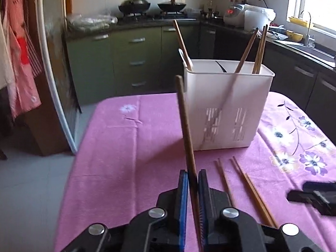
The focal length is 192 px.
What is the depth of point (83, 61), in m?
1.430
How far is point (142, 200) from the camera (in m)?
0.271
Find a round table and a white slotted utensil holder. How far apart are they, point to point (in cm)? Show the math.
Round table: pixel (119, 162), depth ≈ 33.0 cm
White slotted utensil holder: pixel (226, 108), depth ≈ 30.9 cm
Difference across the image ≈ 21.1 cm
Depth difference = 33.0 − 30.9 = 2.1 cm
Total distance = √(difference across the image² + depth difference²) = √(21.1² + 2.1²) = 21.2 cm
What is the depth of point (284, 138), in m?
0.406
